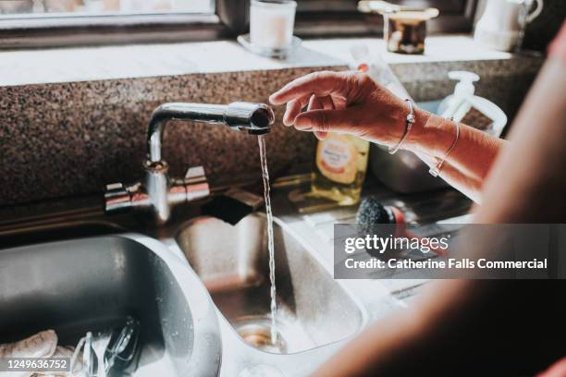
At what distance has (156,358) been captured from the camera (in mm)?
855

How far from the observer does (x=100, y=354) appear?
2.68 ft

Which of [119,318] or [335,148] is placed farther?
[335,148]

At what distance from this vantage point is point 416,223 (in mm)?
1044

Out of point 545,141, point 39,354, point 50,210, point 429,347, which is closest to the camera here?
point 545,141

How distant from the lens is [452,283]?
36 centimetres

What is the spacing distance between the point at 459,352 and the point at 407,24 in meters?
1.02

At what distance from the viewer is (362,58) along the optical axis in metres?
1.07

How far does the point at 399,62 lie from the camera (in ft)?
3.82

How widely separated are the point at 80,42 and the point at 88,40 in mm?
16

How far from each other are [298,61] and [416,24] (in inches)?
13.3

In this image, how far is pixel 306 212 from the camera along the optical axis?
41.4 inches

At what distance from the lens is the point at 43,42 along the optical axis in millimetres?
1042

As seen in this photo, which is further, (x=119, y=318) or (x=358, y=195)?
(x=358, y=195)

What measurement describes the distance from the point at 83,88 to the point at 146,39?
299 millimetres

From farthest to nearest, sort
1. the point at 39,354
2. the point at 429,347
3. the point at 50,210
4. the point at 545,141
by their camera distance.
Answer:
the point at 50,210 → the point at 39,354 → the point at 429,347 → the point at 545,141

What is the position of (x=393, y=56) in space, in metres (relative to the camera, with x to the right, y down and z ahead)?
(0.26, -0.31, 1.22)

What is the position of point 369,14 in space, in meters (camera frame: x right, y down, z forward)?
(0.23, -0.46, 1.36)

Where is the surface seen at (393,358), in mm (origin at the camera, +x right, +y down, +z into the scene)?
(81, 125, 376)

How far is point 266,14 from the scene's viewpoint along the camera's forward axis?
107 cm

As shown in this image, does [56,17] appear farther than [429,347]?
Yes

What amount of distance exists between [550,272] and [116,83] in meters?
0.76

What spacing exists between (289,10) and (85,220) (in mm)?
596
